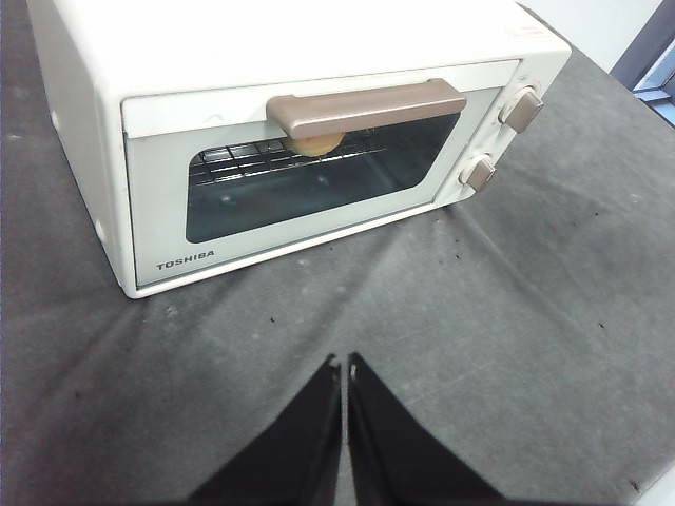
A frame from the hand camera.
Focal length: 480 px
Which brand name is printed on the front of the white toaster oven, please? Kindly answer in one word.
Toshiba
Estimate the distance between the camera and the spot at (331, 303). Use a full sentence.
Along the camera's viewing axis, the spot at (331, 303) is 0.422 m out.
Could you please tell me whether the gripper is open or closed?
The gripper looks closed or very nearly closed, with its black fingertips almost touching.
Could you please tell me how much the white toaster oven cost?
I'm sorry, but I can't tell the toaster oven's price from the photo.
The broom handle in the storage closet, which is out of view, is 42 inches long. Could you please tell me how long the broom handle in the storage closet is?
The broom handle is 42 inches long.
